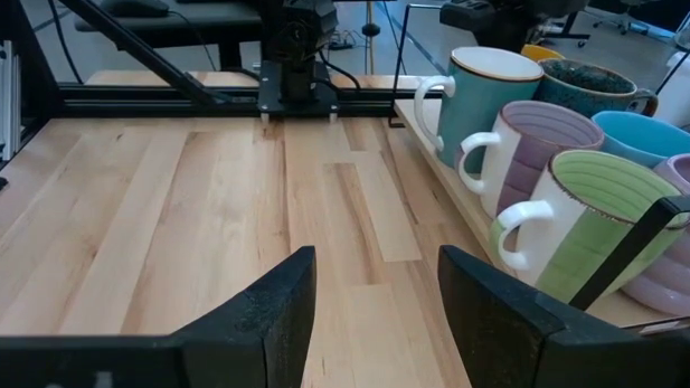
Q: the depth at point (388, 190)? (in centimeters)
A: ~45.9cm
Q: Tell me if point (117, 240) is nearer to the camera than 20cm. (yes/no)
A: no
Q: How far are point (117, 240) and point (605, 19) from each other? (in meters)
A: ~5.473m
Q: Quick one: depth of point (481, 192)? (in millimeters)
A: ~356mm
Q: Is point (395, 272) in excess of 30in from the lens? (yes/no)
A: no
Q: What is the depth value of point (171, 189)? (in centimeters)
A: ~43.0cm
